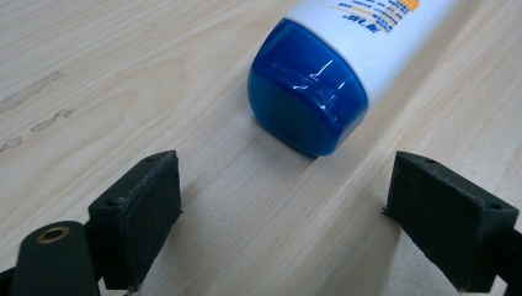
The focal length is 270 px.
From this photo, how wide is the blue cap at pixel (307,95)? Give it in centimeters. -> 4.4 centimeters
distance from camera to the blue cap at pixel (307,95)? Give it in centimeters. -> 9.2 centimeters
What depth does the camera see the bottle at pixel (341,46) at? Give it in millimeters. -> 96 millimeters
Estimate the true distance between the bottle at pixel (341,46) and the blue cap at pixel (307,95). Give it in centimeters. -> 2.3 centimeters
